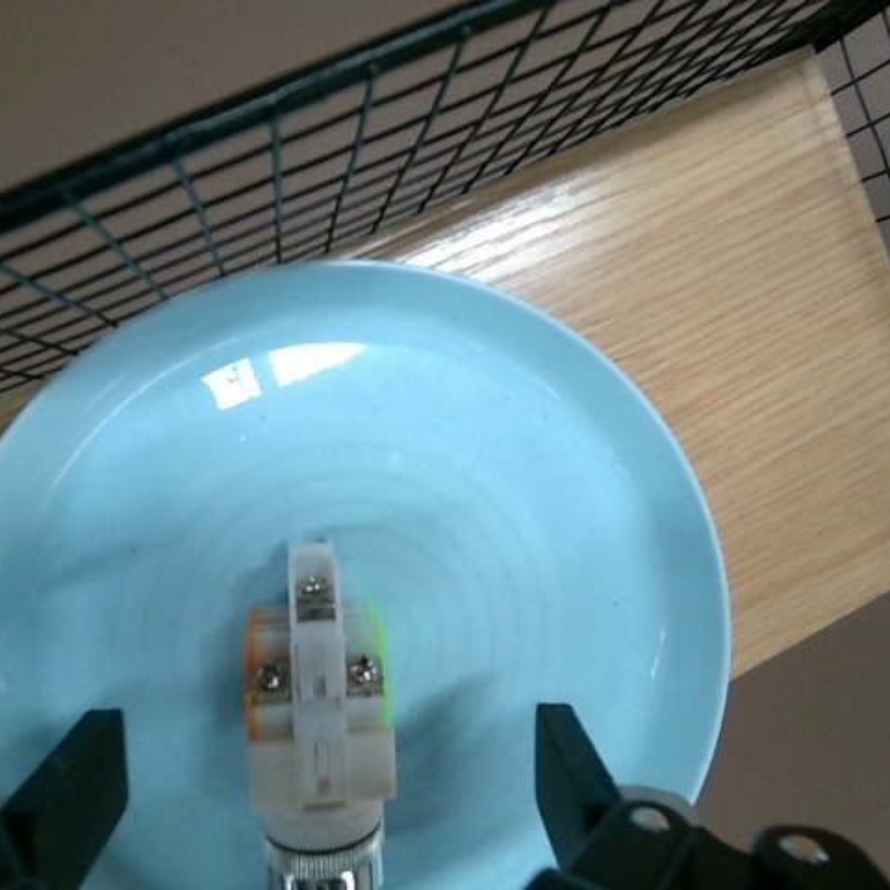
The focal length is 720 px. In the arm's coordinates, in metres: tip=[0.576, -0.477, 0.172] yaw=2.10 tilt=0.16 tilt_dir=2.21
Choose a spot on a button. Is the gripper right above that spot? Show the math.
Button: at (317, 698)
Going straight down, the gripper lands at: (333, 724)
Gap right in the image ≈ -0.004 m
Gap up in the image ≈ 0.014 m
Image right, in the arm's axes = (cos(yaw), sin(yaw)) = (cos(2.10), sin(2.10)) = (-0.505, 0.863)
Image up, in the arm's axes = (-sin(yaw), cos(yaw)) = (-0.863, -0.505)
Move = gap right × image right + gap up × image up = -0.004 × (-0.505, 0.863) + 0.014 × (-0.863, -0.505) = (-0.010, -0.011) m
Target = tip + move = (0.576, -0.477) + (-0.010, -0.011) = (0.566, -0.488) m
Distance to move = √((-0.010)² + (-0.011)²) = 0.015 m
Lined up (within 0.02 m)? 0.015 < 0.02, so yes
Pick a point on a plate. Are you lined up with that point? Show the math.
Plate: at (114, 557)
Going straight down, the gripper lands at: (333, 724)
Gap right in the image ≈ -0.050 m
Gap up in the image ≈ 0.037 m
Image right, in the arm's axes = (cos(yaw), sin(yaw)) = (cos(2.10), sin(2.10)) = (-0.505, 0.863)
Image up, in the arm's axes = (-sin(yaw), cos(yaw)) = (-0.863, -0.505)
Move = gap right × image right + gap up × image up = -0.050 × (-0.505, 0.863) + 0.037 × (-0.863, -0.505) = (-0.007, -0.062) m
Target = tip + move = (0.576, -0.477) + (-0.007, -0.062) = (0.569, -0.539) m
Distance to move = √((-0.007)² + (-0.062)²) = 0.062 m
Lined up (within 0.02 m)? 0.062 ≥ 0.02, so no
